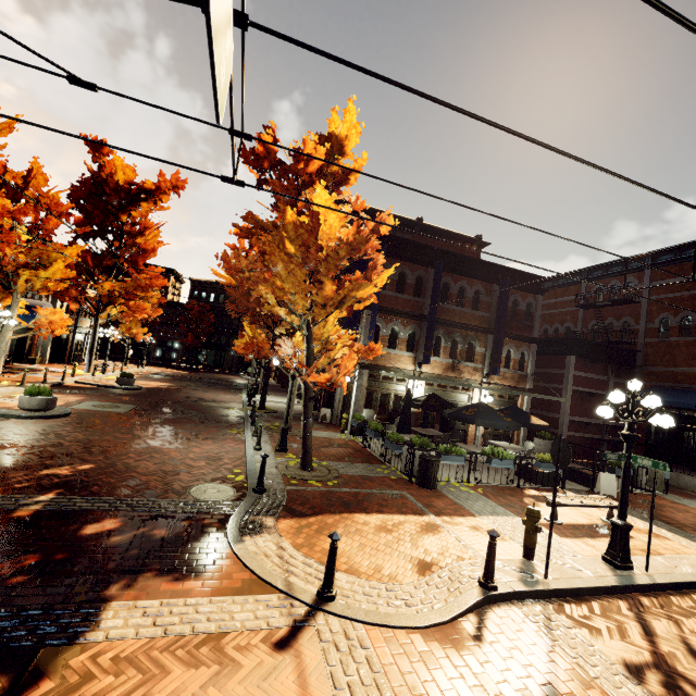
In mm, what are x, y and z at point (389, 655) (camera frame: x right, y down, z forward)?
(485, 3555, 4027)

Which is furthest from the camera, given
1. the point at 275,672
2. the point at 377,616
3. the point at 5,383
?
the point at 5,383

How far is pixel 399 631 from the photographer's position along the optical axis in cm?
443

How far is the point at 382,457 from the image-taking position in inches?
497

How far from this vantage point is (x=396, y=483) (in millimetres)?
10180

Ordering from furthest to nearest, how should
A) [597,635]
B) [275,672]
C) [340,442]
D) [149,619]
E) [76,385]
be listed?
[76,385]
[340,442]
[597,635]
[149,619]
[275,672]

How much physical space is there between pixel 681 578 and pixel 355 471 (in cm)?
741

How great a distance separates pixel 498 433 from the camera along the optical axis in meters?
19.1

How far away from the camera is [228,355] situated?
5591cm

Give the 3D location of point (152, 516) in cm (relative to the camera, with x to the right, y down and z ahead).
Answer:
(-361, 310, 643)

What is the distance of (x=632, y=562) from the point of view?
6777mm

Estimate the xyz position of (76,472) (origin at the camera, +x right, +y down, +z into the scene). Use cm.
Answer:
(-616, 283, 791)

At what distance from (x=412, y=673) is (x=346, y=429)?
1390 cm

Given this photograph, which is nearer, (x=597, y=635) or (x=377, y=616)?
(x=377, y=616)

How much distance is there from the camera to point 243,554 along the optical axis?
18.2 ft

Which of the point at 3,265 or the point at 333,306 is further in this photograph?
the point at 3,265

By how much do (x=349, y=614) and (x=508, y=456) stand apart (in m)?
8.38

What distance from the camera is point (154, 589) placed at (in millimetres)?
4527

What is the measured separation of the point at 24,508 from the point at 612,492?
16250 mm

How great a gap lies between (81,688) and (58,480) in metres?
5.63

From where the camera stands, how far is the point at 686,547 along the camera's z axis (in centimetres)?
850

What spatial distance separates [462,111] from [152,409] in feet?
58.5

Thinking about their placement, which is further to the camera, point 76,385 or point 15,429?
point 76,385
